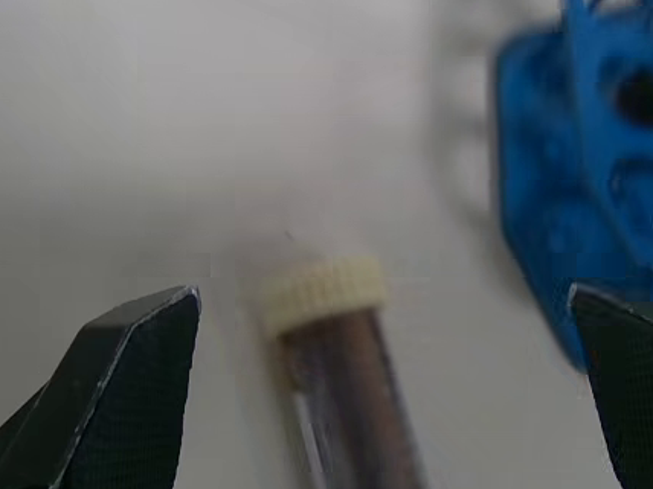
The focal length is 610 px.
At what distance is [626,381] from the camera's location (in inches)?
3.31

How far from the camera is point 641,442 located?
80 mm

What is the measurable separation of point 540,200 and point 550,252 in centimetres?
1.9

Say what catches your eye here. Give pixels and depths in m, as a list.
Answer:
- cream cap [319,294]: 0.167 m

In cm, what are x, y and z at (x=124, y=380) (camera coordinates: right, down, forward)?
(-2.4, 1.6, 7.1)

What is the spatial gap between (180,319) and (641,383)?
6.6 centimetres

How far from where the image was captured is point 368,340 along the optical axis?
16.7 cm

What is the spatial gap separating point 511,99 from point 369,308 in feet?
0.335

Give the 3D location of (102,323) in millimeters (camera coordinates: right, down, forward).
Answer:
(-29, 10, 78)

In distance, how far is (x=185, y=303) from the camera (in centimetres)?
9.6

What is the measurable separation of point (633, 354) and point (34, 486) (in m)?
0.075

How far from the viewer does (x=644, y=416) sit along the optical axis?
0.079 meters

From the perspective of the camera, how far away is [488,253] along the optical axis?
0.681 feet

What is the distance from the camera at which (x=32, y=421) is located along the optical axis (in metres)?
0.064

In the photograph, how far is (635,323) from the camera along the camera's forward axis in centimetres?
8.1
